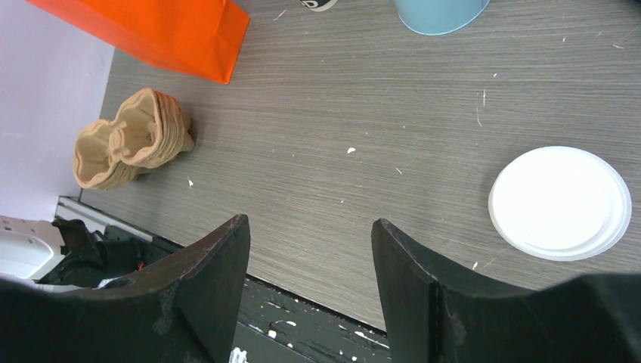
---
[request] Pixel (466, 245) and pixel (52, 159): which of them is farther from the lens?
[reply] pixel (52, 159)
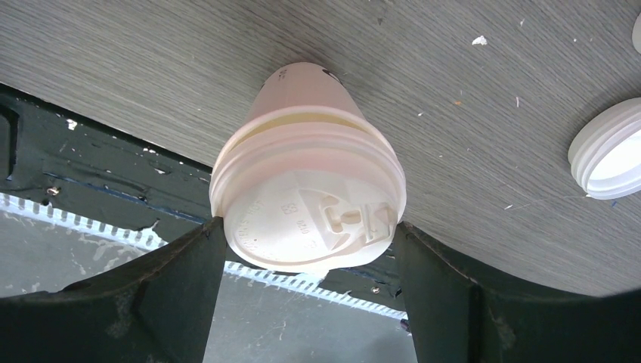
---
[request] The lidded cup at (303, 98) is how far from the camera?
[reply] 5.6 inches
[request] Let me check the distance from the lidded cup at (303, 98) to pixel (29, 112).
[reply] 8.8 inches
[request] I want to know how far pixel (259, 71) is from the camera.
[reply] 9.0 inches
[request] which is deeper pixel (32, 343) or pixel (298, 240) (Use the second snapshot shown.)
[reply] pixel (298, 240)
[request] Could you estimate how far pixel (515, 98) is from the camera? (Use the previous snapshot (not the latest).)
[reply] 12.6 inches
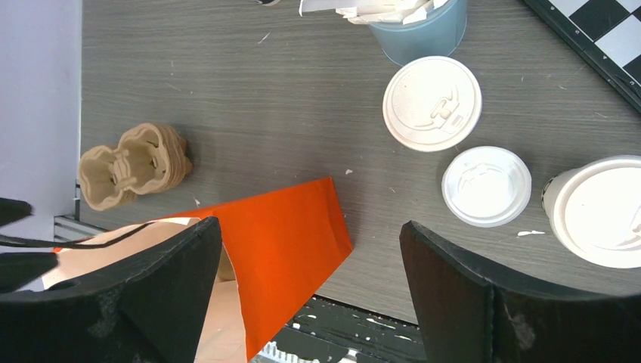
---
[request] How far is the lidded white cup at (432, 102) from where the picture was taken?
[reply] 11.9 inches
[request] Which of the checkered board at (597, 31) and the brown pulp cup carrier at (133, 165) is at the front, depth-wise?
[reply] the checkered board
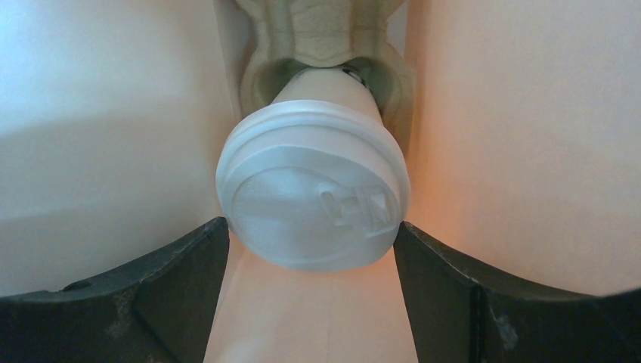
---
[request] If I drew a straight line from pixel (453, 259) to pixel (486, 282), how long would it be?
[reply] 0.7 inches
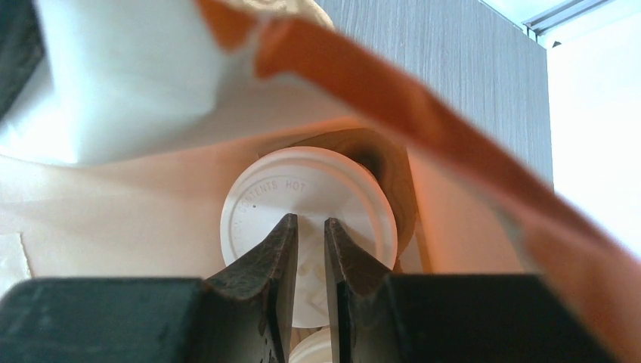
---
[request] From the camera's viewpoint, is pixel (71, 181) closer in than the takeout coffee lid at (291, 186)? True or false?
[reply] false
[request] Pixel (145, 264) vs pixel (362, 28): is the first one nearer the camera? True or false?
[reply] true
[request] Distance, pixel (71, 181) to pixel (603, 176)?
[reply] 27.0 inches
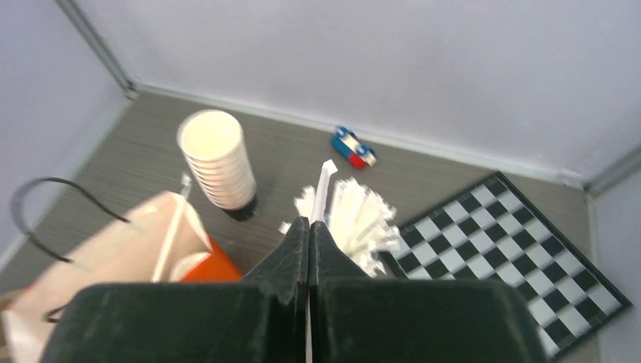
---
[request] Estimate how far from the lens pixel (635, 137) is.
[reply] 22.9 inches
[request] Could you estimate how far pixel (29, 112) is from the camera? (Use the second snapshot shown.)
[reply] 9.3 inches
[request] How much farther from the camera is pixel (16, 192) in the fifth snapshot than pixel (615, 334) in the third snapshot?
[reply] 6.1 inches
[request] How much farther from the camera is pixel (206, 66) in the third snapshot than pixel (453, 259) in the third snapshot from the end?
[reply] 17.5 inches
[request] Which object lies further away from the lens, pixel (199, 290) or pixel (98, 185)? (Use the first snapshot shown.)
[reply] pixel (98, 185)
